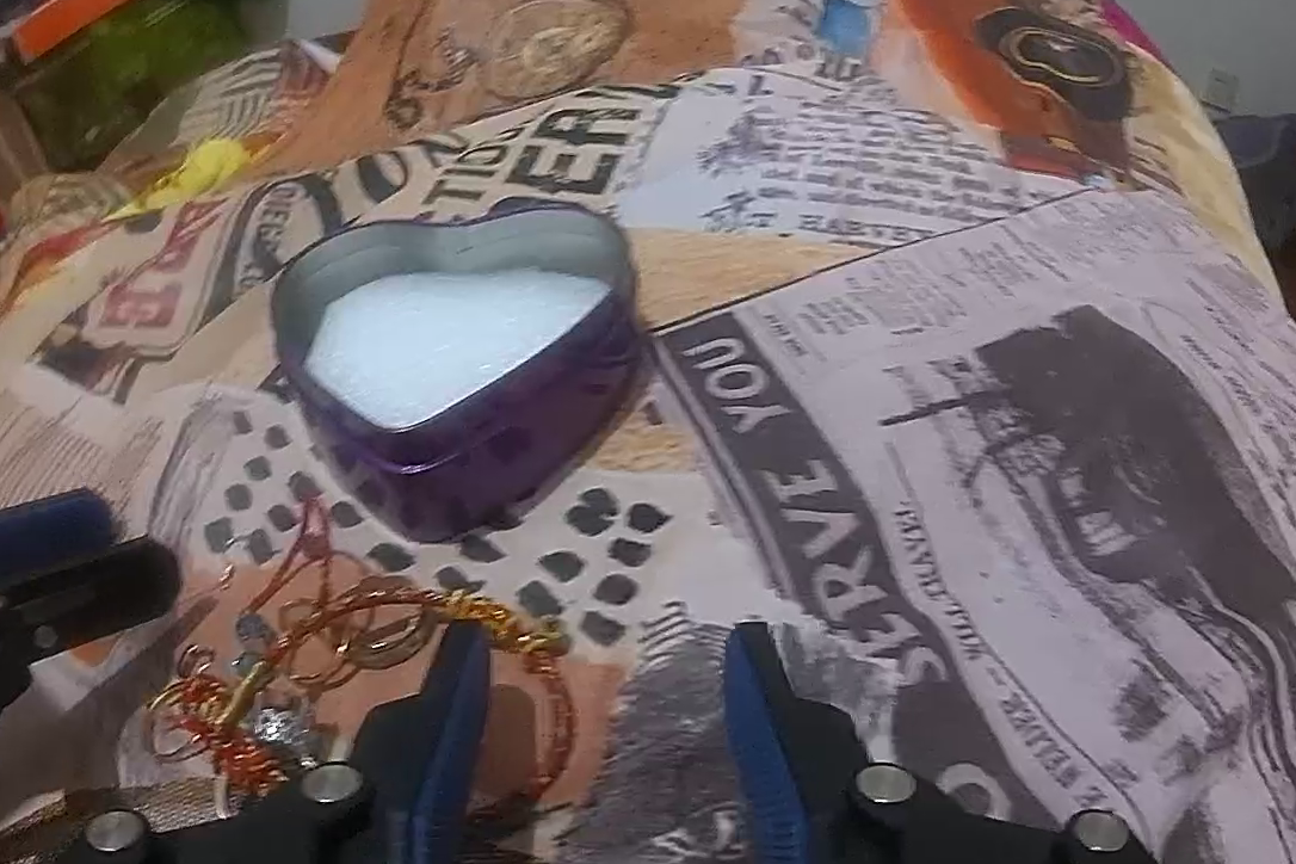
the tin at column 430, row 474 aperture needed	9.2 centimetres
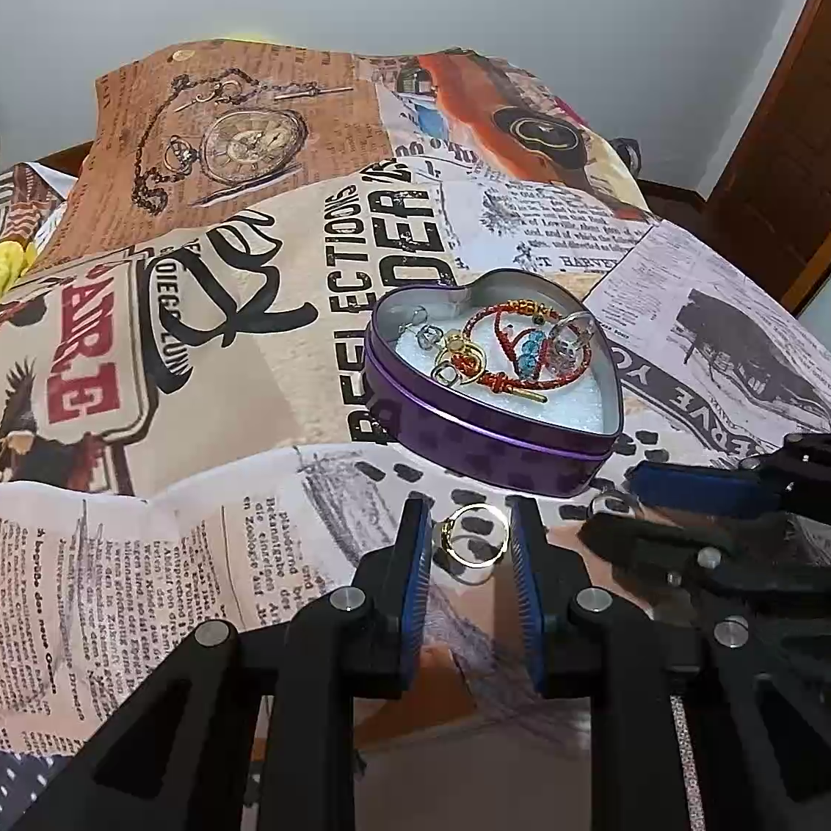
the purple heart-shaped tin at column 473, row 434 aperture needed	9.6 centimetres
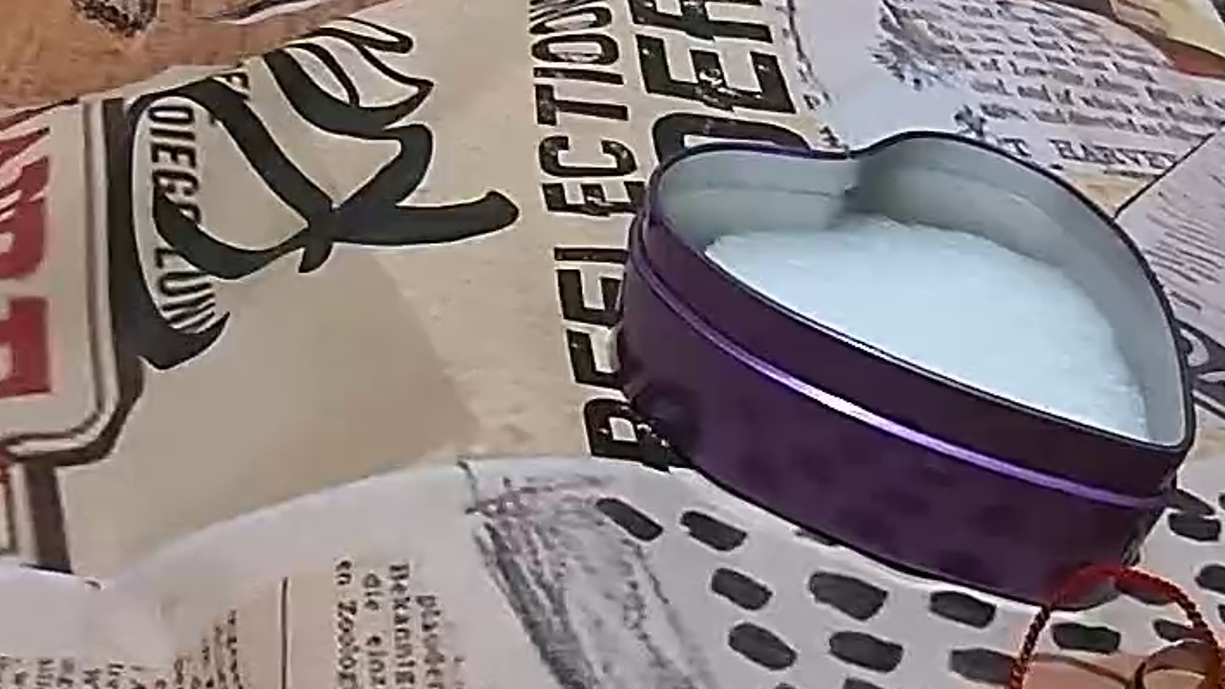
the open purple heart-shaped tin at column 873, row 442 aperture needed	9.4 centimetres
